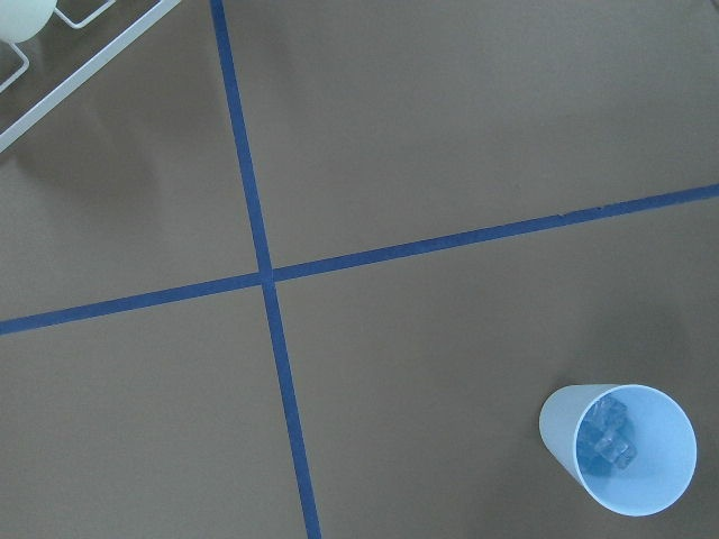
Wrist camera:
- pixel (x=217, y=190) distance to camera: 15.8 inches
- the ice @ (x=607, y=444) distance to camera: 14.7 inches
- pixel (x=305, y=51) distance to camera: 16.3 inches
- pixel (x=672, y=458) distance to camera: 13.0 inches
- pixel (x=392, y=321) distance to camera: 15.7 inches
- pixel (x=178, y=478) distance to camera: 15.1 inches
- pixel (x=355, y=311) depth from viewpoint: 15.7 inches
